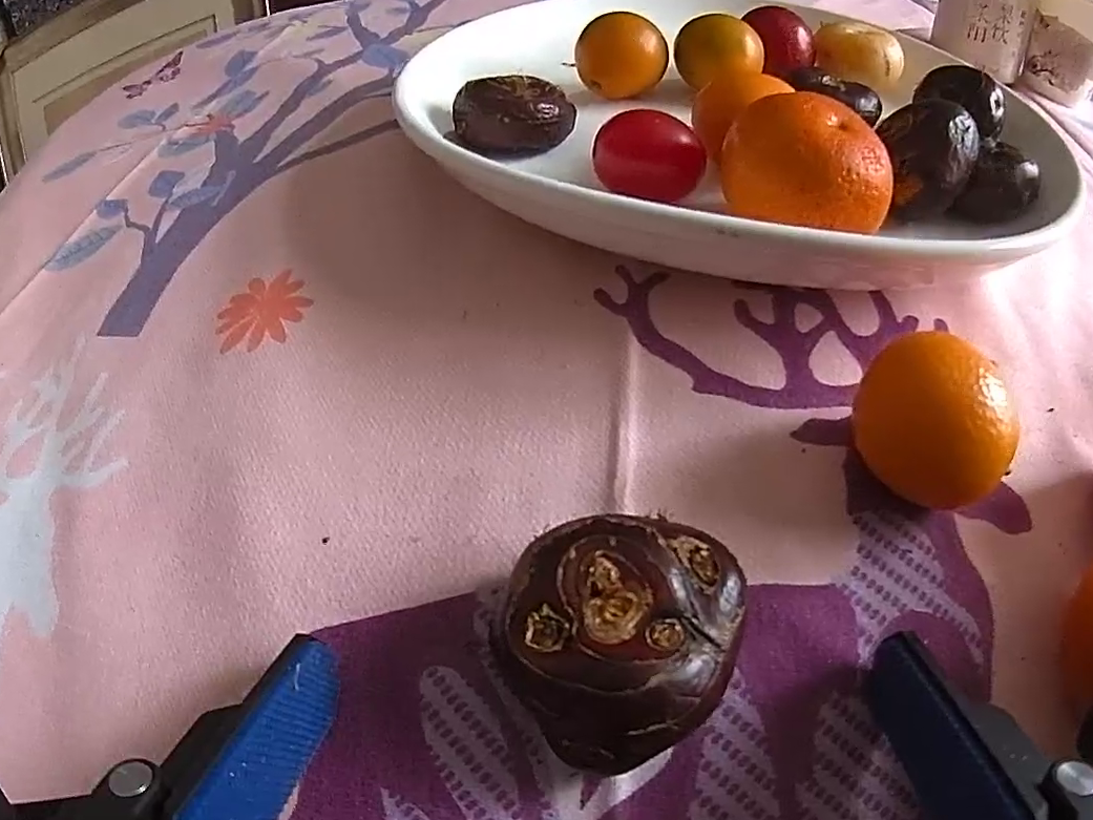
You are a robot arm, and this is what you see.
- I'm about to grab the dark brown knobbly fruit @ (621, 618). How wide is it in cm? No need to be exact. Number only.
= 4
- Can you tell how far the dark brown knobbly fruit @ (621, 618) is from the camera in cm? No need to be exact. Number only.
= 10
